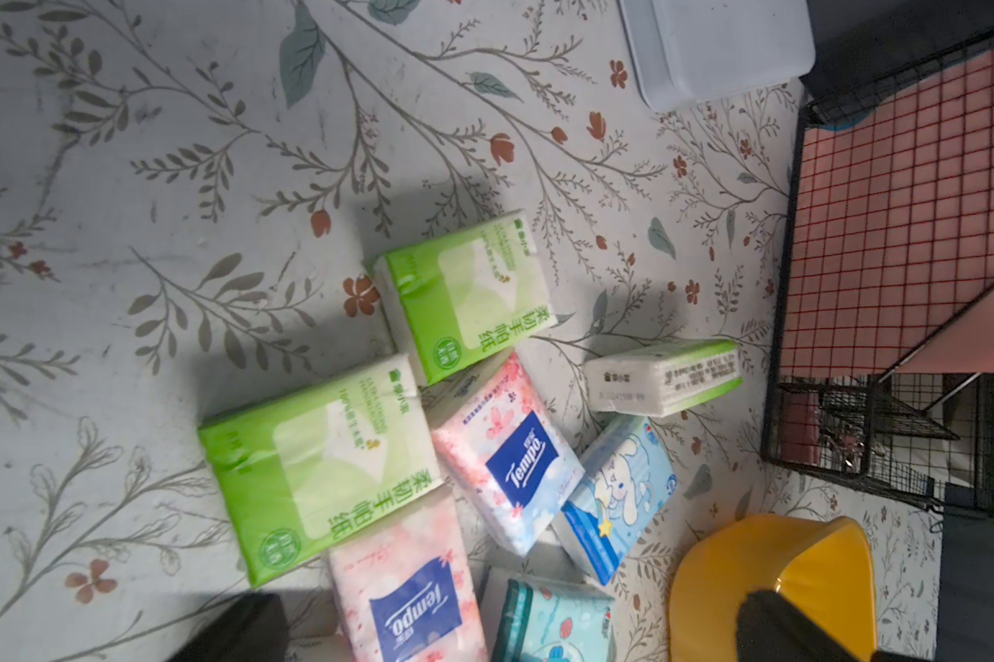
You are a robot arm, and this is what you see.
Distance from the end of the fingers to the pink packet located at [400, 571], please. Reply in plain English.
The pink packet located at [400, 571] lies roughly 9.9 cm from the fingertips.
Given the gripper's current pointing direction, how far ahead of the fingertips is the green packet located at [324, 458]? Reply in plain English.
The along-axis distance from the fingertips to the green packet located at [324, 458] works out to 7.0 cm.
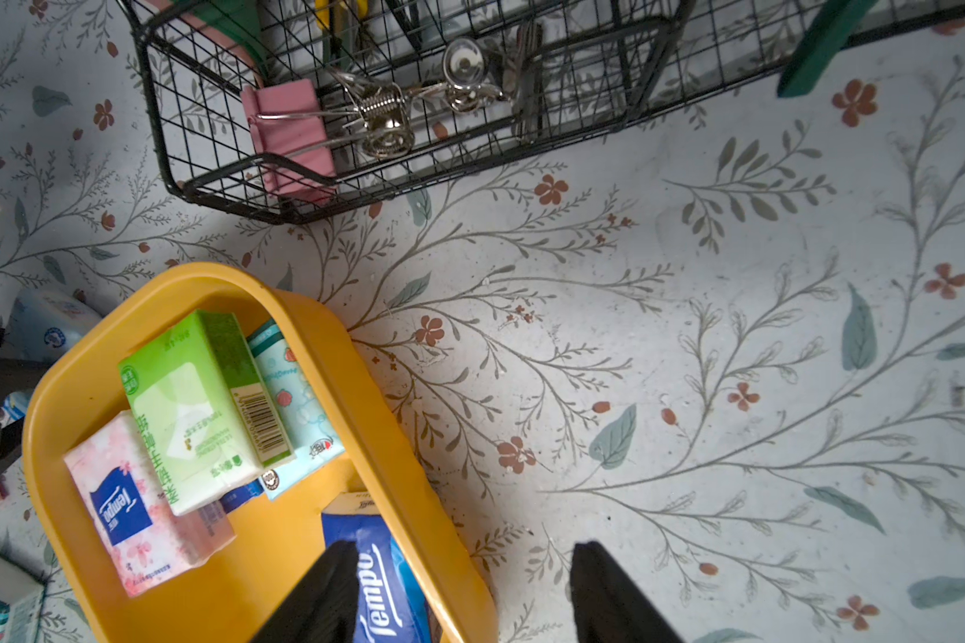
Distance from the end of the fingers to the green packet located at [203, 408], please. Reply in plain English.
The green packet located at [203, 408] lies roughly 14.3 cm from the fingertips.
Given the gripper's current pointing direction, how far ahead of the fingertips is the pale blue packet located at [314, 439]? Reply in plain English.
The along-axis distance from the fingertips to the pale blue packet located at [314, 439] works out to 9.3 cm.
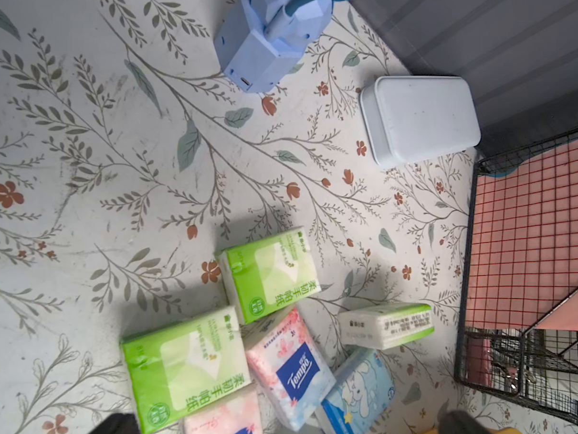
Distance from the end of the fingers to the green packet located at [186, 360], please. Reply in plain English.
The green packet located at [186, 360] lies roughly 12.1 cm from the fingertips.
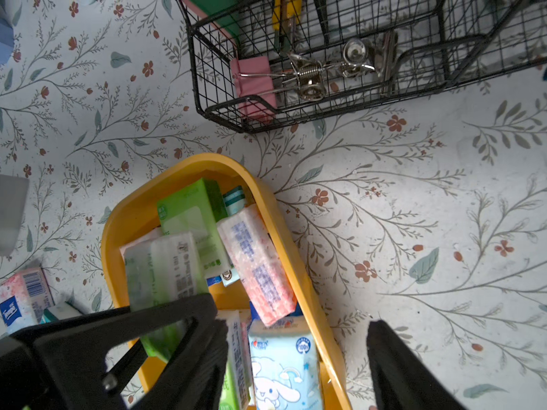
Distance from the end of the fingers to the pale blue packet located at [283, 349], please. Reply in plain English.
The pale blue packet located at [283, 349] lies roughly 9.5 cm from the fingertips.
